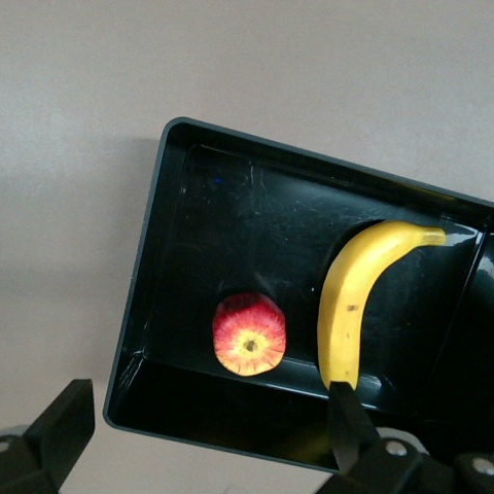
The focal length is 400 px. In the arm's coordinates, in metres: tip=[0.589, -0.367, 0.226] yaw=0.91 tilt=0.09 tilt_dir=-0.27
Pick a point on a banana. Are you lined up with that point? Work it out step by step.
Banana: at (384, 242)
Spot straight below the gripper: (217, 275)
Offset right in the picture: about 0.148 m
Offset up in the picture: about 0.036 m
Picture right, in the arm's axes = (cos(yaw), sin(yaw)) = (cos(0.91), sin(0.91)) = (0.614, 0.790)
Picture up, in the arm's axes = (-sin(yaw), cos(yaw)) = (-0.790, 0.614)
Move = offset right * picture right + offset up * picture up = 0.148 * (0.614, 0.790) + 0.036 * (-0.790, 0.614) = (0.062, 0.139) m
Goal = tip + move = (0.589, -0.367) + (0.062, 0.139) = (0.651, -0.228) m
Distance to move = sqrt(0.062^2 + 0.139^2) = 0.152 m
Lined up (within 0.02 m)? 0.152 >= 0.02, so no
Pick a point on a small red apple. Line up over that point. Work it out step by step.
Small red apple: at (247, 323)
Spot straight below the gripper: (217, 275)
Offset right in the picture: about 0.025 m
Offset up in the picture: about -0.026 m
Picture right, in the arm's axes = (cos(yaw), sin(yaw)) = (cos(0.91), sin(0.91)) = (0.614, 0.790)
Picture up, in the arm's axes = (-sin(yaw), cos(yaw)) = (-0.790, 0.614)
Move = offset right * picture right + offset up * picture up = 0.025 * (0.614, 0.790) + (-0.026) * (-0.790, 0.614) = (0.036, 0.004) m
Goal = tip + move = (0.589, -0.367) + (0.036, 0.004) = (0.625, -0.363) m
Distance to move = sqrt(0.036^2 + 0.004^2) = 0.036 m
Lined up to begin with (within 0.02 m)? 0.036 >= 0.02, so no
